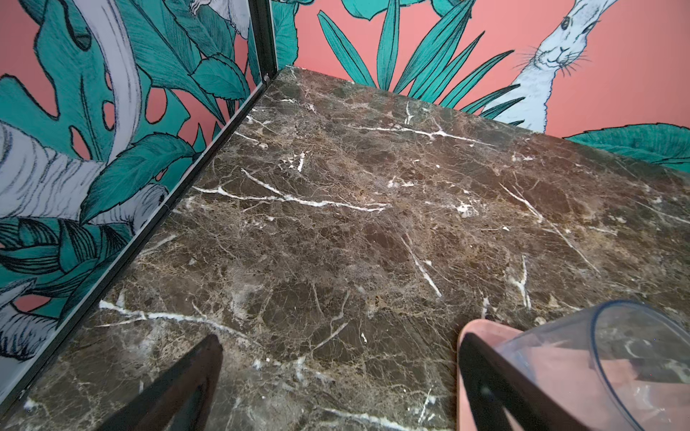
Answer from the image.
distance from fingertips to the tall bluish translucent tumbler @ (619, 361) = 25 centimetres
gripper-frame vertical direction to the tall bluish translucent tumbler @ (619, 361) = down
